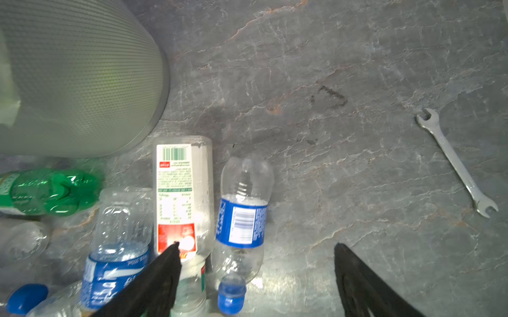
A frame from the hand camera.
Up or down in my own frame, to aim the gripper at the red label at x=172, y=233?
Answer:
Down
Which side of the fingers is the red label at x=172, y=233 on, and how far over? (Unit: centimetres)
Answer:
Left by 8.9 cm
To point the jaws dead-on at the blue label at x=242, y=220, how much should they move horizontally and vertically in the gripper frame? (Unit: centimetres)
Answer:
Left by 1.3 cm and down by 5.8 cm
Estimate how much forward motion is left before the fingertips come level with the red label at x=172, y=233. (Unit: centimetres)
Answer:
About 7.3 cm
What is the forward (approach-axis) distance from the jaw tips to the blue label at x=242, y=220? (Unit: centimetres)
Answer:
About 7.7 cm
